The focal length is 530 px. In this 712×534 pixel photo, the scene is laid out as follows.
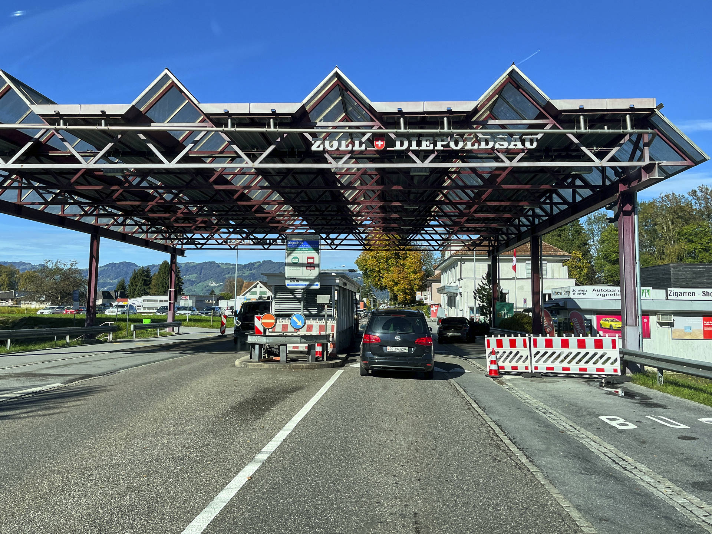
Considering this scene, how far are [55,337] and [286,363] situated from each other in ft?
44.4

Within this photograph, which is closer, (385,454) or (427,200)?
(385,454)

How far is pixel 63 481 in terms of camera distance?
497 cm

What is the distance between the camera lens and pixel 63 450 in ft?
19.9

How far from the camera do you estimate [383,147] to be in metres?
14.7

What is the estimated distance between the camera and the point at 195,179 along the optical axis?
20.1 metres

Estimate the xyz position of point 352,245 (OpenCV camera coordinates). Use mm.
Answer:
(-243, -1351, 33156)

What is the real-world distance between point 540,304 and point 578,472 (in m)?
21.8

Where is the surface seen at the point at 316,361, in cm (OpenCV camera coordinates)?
(-122, 289, 1625)

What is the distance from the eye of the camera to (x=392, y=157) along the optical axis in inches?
668

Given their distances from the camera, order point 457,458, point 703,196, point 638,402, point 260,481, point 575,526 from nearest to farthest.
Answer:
1. point 575,526
2. point 260,481
3. point 457,458
4. point 638,402
5. point 703,196

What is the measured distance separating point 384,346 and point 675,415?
20.2 feet

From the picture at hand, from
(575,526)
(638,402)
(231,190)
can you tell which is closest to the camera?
(575,526)

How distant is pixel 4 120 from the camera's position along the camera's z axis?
1566 cm

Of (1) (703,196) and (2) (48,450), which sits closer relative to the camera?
(2) (48,450)

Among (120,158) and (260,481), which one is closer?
(260,481)

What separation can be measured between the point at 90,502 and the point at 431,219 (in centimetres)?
2354

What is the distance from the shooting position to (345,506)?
14.4 feet

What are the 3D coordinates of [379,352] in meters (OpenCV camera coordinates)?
(0.58, 2.08, 12.90)

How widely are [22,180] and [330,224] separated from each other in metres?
14.7

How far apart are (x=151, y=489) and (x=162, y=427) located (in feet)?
8.97

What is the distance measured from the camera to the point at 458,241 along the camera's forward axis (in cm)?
3434

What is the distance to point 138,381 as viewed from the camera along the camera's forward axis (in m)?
12.3
